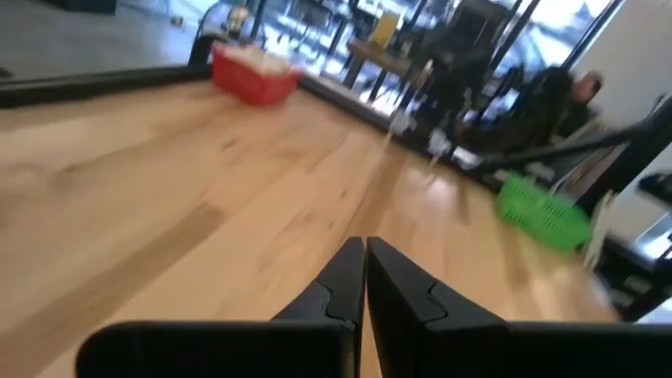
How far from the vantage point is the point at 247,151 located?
43.9cm

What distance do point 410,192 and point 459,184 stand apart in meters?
0.182

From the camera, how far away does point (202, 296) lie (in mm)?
243

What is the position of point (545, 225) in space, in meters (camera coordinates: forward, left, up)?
(0.592, -0.363, -0.058)

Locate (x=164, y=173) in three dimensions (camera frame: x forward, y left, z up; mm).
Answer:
(336, 173, 18)

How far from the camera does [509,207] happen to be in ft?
1.986

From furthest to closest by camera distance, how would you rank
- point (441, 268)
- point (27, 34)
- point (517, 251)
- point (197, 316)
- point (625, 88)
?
point (625, 88), point (27, 34), point (517, 251), point (441, 268), point (197, 316)

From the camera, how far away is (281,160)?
18.02 inches

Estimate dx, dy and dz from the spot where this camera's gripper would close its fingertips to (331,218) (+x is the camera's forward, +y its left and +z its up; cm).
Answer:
(28.3, 1.8, -1.2)

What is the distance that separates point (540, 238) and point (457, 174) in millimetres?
198

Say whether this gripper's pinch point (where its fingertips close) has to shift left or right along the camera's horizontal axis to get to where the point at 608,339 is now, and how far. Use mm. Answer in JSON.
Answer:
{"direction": "right", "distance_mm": 18}

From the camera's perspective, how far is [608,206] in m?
0.646

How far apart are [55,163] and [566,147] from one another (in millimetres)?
779

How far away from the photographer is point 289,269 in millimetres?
300

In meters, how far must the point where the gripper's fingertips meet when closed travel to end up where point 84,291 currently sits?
0.203

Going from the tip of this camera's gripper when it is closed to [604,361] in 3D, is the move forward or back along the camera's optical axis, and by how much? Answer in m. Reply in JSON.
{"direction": "back", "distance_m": 0.074}

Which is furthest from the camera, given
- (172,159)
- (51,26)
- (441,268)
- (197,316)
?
(51,26)

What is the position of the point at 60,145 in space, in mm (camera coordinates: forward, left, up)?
(308, 254, 43)

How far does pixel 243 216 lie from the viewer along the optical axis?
332mm

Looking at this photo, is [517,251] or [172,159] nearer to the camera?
[172,159]

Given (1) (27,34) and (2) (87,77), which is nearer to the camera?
(2) (87,77)

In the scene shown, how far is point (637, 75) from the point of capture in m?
3.395

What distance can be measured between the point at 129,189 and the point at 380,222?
0.904 ft

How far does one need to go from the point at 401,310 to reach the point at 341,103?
722 millimetres

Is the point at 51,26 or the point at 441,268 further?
the point at 51,26

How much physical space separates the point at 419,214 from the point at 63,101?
455 mm

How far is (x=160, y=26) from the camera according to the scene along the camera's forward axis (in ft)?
10.912
